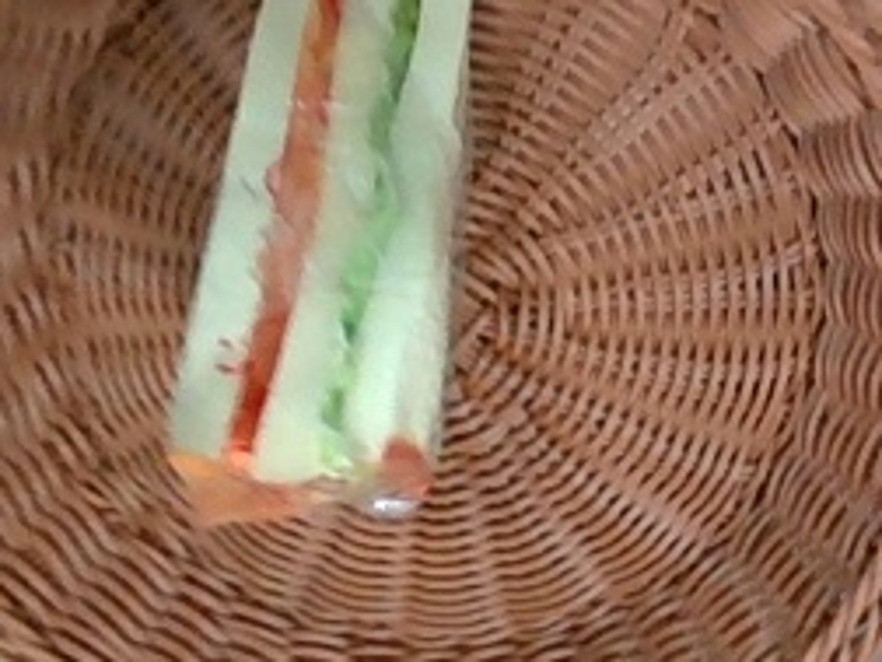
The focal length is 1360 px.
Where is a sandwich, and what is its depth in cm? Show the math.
Location: (323, 222)
Opposite edges: (216, 206), (451, 240)
Size in the image = √((451 - 216)² + (240 - 206)²) = 237 px
True size ≈ 5.2 cm
Depth = focal length × true size / size in the image = 1360 × 5.2 / 237 = 29.8 cm
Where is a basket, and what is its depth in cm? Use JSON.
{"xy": [789, 537], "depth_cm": 37.1}
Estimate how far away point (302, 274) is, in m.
0.285
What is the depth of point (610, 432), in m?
0.374
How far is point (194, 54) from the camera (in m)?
0.362
